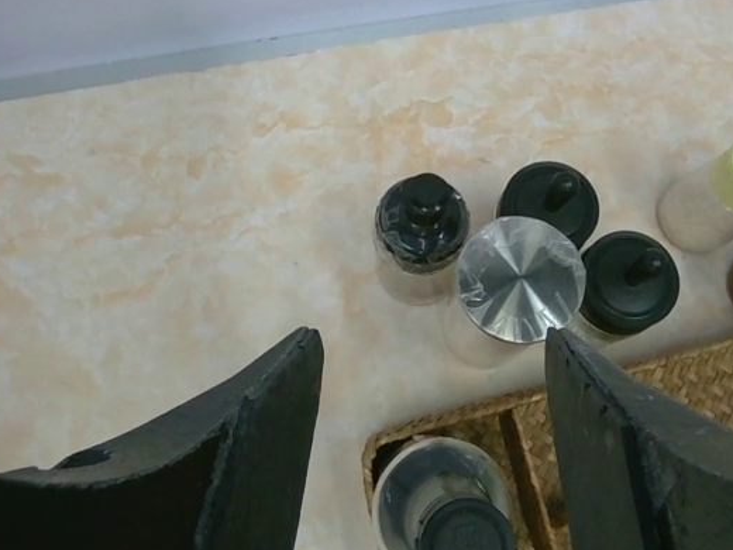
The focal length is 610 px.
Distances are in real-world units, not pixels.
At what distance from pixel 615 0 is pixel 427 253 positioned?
0.350 m

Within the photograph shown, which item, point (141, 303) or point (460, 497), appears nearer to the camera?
point (460, 497)

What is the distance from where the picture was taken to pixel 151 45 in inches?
21.28

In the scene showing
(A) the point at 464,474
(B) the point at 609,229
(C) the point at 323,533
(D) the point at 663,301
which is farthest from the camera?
(B) the point at 609,229

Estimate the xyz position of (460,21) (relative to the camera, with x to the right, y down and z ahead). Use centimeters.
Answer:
(8.5, -22.7, 53.5)

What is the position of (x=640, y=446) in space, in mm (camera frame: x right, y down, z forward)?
(37, 23, 79)

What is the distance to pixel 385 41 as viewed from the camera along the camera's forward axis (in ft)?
1.753

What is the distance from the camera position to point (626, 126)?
50.1 cm

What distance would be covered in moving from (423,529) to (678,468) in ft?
0.464

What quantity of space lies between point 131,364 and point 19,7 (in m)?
0.282

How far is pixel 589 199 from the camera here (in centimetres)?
37.0

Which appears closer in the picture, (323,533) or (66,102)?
(323,533)

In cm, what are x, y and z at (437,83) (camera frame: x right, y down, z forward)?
(6.2, -16.5, 52.0)

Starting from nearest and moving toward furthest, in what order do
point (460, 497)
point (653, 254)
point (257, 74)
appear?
point (460, 497) < point (653, 254) < point (257, 74)

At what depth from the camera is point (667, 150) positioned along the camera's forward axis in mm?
494

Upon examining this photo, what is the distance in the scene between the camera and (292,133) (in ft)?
1.690

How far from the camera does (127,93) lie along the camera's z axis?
53.1cm

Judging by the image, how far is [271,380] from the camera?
4.22 inches

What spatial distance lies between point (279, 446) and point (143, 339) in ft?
1.304

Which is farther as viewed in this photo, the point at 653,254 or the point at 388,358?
the point at 388,358

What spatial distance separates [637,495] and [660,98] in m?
0.515

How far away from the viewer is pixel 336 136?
512mm

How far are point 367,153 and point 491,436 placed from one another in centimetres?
24.6
